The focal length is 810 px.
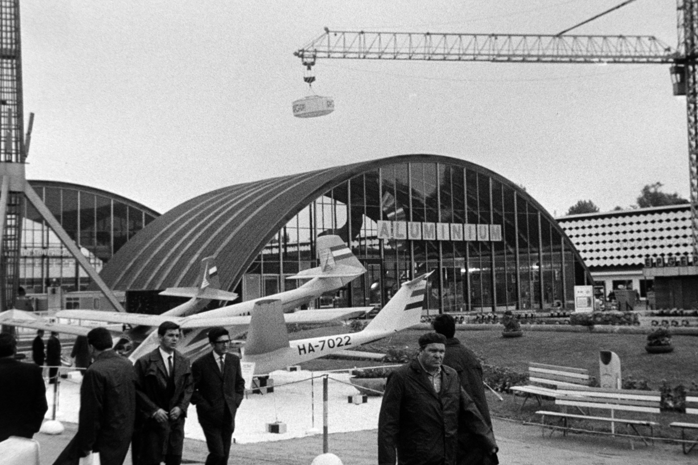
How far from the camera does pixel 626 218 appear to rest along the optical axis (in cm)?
7862

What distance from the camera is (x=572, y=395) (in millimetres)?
13842

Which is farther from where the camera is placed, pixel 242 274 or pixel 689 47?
pixel 689 47

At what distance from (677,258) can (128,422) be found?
7427 cm

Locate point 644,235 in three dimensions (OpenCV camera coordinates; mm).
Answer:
(28635, 282, 77270)

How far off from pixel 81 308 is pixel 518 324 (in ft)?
92.8

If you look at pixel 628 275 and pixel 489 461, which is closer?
pixel 489 461

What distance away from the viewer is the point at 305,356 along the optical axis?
798 inches

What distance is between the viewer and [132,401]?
7.45 m

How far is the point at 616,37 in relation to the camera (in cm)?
7009

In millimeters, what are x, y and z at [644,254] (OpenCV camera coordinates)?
(28544, 2141, 77052)

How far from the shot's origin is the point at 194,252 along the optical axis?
45.1 meters

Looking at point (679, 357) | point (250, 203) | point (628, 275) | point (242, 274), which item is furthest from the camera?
point (628, 275)

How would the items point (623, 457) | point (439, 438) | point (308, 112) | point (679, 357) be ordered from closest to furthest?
point (439, 438)
point (623, 457)
point (679, 357)
point (308, 112)

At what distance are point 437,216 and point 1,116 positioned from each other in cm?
2422

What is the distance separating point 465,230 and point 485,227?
1.68 metres

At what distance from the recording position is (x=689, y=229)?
74307mm

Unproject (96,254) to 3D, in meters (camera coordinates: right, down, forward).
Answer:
(-17.56, 1.49, 57.32)

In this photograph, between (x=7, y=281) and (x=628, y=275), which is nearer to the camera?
(x=7, y=281)

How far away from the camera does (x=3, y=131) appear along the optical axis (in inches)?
1464

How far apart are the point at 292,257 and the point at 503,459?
31587mm

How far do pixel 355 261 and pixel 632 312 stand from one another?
1262 centimetres

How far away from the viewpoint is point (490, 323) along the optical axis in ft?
123
